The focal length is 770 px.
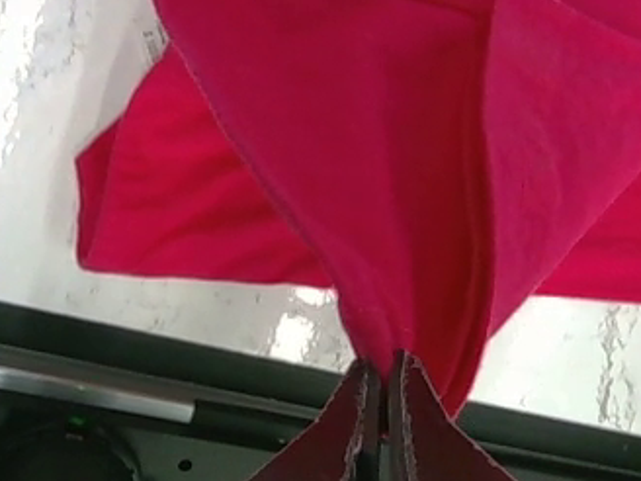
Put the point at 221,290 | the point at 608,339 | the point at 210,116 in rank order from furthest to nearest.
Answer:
1. the point at 608,339
2. the point at 221,290
3. the point at 210,116

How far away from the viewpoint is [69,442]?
32.1cm

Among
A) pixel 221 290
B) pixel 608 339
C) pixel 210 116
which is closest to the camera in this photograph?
pixel 210 116

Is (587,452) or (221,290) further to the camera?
(587,452)

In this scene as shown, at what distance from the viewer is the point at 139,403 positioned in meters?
0.34

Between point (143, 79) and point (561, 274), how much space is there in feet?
0.68

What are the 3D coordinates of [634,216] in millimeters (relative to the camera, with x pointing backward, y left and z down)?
(-357, -151, -12)

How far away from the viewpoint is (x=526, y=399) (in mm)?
394

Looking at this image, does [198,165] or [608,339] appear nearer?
[198,165]

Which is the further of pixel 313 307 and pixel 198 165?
pixel 313 307

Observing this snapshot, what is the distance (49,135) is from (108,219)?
38 millimetres

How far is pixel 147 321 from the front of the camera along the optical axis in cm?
33.6

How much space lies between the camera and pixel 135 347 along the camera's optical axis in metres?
0.34

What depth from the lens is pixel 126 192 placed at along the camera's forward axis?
12.03 inches

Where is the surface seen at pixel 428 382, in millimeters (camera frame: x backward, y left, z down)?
(-117, -17, 22)

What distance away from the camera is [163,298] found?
33.4 centimetres

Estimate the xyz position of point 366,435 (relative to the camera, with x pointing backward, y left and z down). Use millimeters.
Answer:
(-97, -6, 25)

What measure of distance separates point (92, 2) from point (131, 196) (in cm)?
7.2

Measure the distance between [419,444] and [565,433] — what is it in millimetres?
348

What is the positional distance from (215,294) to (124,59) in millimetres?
104

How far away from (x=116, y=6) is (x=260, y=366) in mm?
165

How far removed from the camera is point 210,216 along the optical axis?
317 millimetres

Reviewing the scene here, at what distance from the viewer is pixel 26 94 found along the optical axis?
0.30 metres
